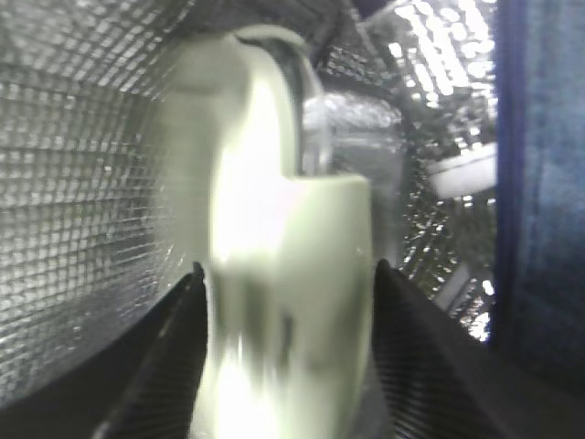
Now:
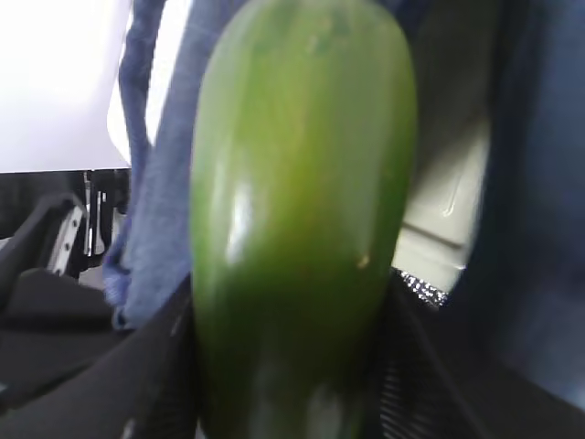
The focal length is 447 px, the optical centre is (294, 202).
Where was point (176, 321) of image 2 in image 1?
on the gripper
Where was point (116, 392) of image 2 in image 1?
on the gripper
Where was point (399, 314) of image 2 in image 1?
on the gripper
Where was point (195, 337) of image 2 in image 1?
on the gripper
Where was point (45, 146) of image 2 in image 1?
out of view
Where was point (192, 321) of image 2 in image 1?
on the gripper
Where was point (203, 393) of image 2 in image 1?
on the gripper
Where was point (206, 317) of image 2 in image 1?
on the gripper
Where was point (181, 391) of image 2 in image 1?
on the gripper
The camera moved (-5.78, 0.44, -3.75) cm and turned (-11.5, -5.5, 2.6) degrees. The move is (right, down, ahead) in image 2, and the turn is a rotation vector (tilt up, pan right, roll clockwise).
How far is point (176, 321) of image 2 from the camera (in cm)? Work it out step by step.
Same point in image 1: it moves with the camera, so can't triangulate
Estimated depth: about 8.9 cm
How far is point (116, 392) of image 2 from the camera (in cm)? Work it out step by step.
Same point in image 1: it moves with the camera, so can't triangulate
Estimated depth: about 6.7 cm
